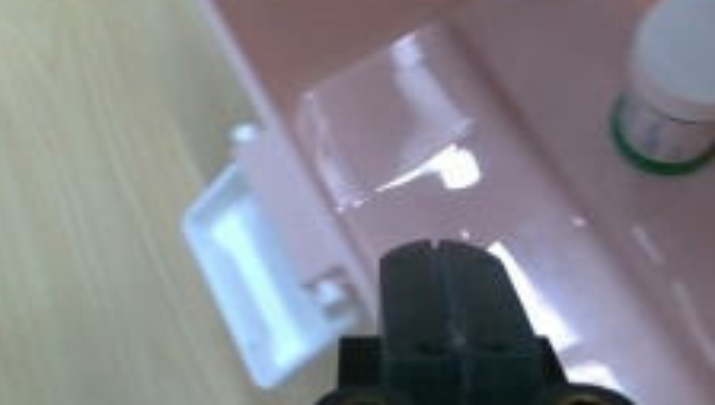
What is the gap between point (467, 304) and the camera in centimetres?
9.0

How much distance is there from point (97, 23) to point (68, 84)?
0.032 meters

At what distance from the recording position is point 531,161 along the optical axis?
0.258 meters

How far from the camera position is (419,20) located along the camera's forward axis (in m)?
0.287

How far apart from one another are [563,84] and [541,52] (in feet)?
0.055

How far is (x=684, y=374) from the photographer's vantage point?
0.721 feet

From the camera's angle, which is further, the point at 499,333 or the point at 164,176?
the point at 164,176

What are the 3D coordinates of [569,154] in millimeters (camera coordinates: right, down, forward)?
(78, -17, 256)

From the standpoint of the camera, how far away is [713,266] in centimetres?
23.2

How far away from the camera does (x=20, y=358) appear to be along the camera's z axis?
0.265 metres

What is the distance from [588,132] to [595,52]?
3.4cm

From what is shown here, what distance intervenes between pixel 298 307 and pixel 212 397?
0.407ft

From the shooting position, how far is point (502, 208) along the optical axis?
0.829 feet

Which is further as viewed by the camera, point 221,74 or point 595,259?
point 221,74

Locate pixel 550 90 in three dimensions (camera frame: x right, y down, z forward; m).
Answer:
(0.074, -0.042, 0.267)

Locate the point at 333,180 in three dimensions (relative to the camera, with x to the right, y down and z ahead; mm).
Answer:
(-9, -8, 269)

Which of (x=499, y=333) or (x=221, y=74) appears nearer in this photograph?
(x=499, y=333)

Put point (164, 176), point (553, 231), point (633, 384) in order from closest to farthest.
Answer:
1. point (633, 384)
2. point (553, 231)
3. point (164, 176)

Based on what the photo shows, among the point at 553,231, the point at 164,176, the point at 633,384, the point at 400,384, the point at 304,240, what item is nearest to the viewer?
the point at 400,384

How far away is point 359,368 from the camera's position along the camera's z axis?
8.9 centimetres

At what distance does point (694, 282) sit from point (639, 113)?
0.199ft

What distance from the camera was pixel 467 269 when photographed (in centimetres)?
10.2

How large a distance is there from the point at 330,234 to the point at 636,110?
5.86 inches
